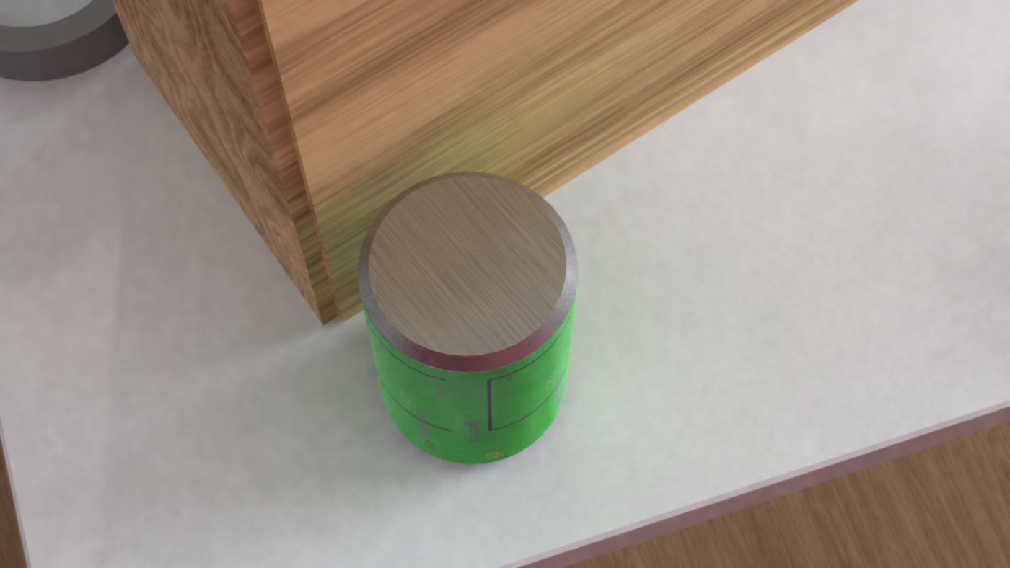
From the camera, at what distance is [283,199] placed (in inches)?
20.30

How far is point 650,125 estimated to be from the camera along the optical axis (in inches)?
25.38

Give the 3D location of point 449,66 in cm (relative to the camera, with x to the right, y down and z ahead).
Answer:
(-1.8, -7.2, 49.7)

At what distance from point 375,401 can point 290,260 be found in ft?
0.21

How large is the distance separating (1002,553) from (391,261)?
1023mm

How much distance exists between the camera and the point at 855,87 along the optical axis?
65.8 cm

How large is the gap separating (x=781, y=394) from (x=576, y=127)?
13.4 cm

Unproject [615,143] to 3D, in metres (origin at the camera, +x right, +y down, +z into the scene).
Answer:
(0.047, -0.059, 0.637)

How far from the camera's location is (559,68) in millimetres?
547

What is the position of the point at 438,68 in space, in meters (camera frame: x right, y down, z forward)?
(-0.022, -0.071, 0.493)

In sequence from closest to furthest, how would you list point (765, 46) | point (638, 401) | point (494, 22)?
point (494, 22) → point (638, 401) → point (765, 46)

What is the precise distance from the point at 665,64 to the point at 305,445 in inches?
8.19

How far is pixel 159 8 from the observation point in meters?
0.52

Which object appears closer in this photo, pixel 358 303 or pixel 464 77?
pixel 464 77

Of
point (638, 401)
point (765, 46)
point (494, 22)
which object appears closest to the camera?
point (494, 22)

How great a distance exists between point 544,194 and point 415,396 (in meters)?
0.14

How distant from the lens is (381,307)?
0.49 meters

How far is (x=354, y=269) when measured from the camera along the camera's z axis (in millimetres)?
578

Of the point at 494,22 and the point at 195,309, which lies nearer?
the point at 494,22

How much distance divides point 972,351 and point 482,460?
203 mm

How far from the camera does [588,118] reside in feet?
1.96

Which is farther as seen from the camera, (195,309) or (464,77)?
(195,309)

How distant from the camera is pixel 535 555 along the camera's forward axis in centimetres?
57.4
